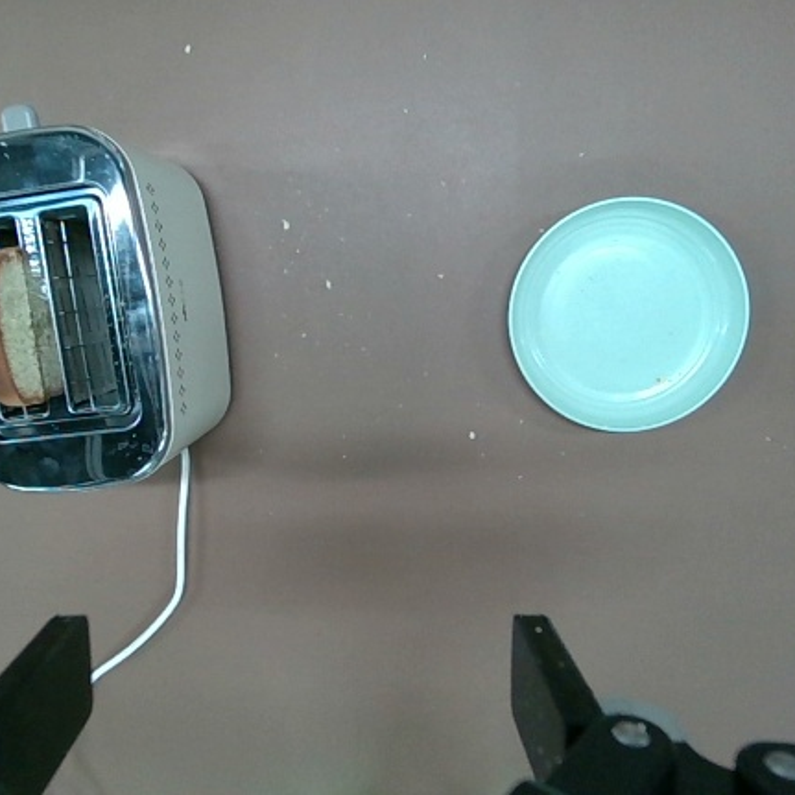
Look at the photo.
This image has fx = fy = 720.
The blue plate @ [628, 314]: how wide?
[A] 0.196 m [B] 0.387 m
[A]
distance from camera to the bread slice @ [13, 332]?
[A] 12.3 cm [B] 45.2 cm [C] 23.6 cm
[B]
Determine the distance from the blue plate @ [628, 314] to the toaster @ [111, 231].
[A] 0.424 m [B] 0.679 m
[A]
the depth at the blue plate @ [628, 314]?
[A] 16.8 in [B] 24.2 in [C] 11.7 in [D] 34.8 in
[B]
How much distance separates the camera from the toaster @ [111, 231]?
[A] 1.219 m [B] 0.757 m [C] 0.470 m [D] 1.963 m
[C]
